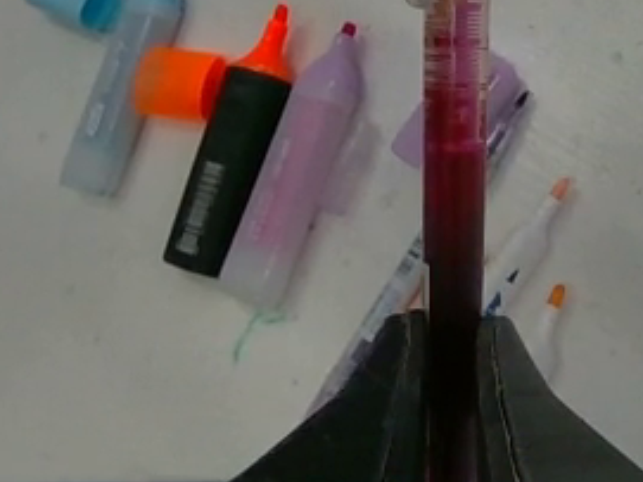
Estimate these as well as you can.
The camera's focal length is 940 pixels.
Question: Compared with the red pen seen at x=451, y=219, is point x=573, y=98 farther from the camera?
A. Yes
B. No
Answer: A

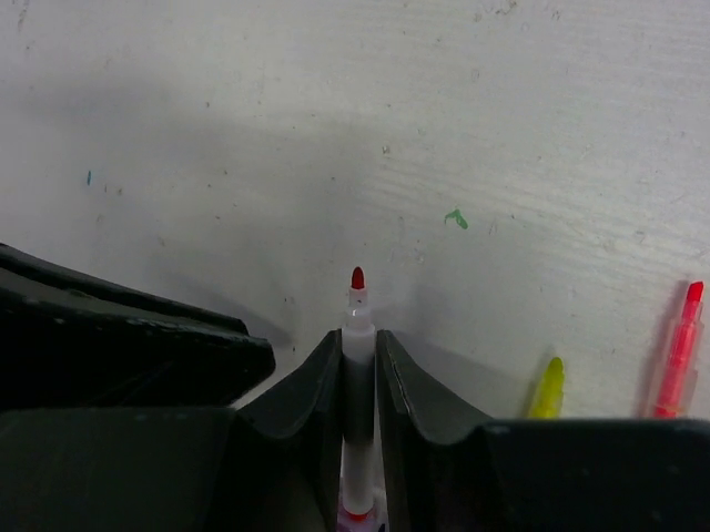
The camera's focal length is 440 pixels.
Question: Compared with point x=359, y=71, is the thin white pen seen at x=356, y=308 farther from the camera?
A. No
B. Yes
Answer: A

